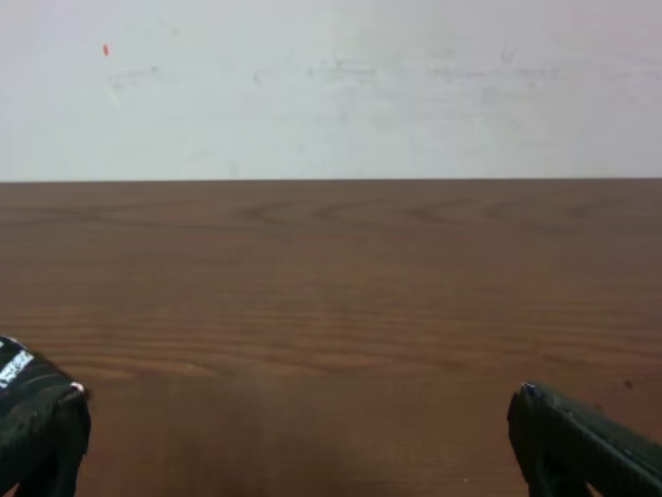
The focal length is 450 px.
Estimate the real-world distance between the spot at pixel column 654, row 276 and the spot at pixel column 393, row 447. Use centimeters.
The distance from the spot at pixel column 654, row 276 to the spot at pixel column 393, row 447 is 33.6 centimeters.
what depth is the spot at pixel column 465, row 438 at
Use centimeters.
In camera coordinates, the spot at pixel column 465, row 438 has a depth of 28.1 centimeters.
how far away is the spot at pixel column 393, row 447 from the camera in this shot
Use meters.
The spot at pixel column 393, row 447 sits 0.271 meters from the camera.
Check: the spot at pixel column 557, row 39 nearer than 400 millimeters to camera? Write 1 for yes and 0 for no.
0
